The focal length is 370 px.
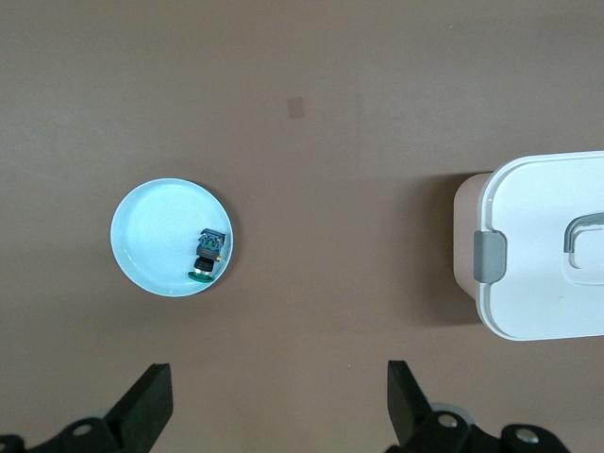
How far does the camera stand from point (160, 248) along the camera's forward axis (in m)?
0.58

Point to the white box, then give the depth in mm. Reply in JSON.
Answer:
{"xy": [547, 208], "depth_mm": 436}

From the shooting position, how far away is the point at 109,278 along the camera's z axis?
583 millimetres

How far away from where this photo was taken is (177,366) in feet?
2.00

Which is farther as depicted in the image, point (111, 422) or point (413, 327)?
point (413, 327)

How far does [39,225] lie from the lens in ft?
1.85

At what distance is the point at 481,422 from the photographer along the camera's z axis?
655mm

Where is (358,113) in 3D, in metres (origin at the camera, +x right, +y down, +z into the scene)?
(0.082, -0.180, 0.561)

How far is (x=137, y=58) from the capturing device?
1.752 feet

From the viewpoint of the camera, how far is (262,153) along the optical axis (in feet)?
1.85

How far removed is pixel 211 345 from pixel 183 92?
0.40m

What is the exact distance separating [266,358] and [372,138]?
400 millimetres

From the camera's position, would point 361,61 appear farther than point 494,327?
Yes

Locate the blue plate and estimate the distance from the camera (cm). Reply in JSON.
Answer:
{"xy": [151, 236], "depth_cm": 57.3}

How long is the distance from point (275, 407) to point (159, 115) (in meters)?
0.52

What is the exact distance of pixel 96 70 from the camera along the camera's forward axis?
0.53 meters

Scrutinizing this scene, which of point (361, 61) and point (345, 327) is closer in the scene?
point (361, 61)

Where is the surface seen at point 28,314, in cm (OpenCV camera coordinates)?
(-44.7, 13.6, 58.6)

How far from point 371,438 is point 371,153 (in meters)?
0.50
